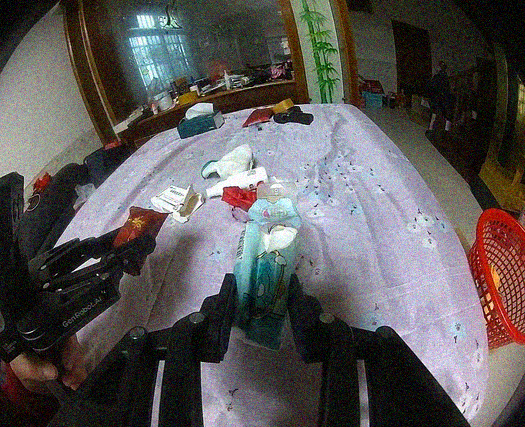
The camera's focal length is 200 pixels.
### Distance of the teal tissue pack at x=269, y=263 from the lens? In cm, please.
The depth is 10.5 centimeters.

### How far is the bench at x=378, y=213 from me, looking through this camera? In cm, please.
Approximately 21.8 centimeters.

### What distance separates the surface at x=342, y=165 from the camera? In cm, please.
About 31.0 centimeters from the camera.

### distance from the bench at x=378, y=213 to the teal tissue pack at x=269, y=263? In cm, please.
roughly 18.5 centimeters

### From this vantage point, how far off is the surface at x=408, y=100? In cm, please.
Around 264.4 centimeters.

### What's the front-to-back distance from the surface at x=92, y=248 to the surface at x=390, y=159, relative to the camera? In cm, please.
Around 15.4 centimeters, I think.

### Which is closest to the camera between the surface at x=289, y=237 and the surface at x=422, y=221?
The surface at x=289, y=237 is nearer the lens.

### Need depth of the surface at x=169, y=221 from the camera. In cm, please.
I'd say 29.6 centimeters.

